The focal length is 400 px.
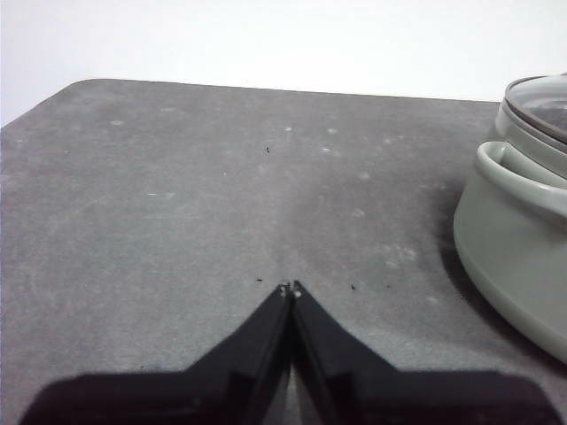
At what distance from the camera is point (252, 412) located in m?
0.073

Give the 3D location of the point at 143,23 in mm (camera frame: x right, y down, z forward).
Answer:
(-245, -316, 674)

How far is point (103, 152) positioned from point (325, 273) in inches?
12.26

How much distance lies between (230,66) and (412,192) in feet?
1.444

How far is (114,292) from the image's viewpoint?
0.286 metres

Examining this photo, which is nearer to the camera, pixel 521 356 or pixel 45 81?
pixel 521 356

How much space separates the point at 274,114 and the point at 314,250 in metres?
0.340

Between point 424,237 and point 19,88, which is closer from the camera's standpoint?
point 424,237

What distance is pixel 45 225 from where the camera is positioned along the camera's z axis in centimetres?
34.5

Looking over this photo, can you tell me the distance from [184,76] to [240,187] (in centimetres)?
39.4

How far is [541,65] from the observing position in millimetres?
749

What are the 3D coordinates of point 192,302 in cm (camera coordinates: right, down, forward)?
(-6.8, 6.3, 28.3)

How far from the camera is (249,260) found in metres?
0.325

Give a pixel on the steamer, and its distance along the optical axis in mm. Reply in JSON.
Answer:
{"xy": [518, 239], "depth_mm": 242}

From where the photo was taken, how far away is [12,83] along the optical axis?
2.319 feet

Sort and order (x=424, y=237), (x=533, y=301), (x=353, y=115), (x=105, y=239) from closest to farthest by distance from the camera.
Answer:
(x=533, y=301)
(x=105, y=239)
(x=424, y=237)
(x=353, y=115)

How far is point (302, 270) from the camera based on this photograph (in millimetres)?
320

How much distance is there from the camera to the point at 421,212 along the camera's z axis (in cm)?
40.7
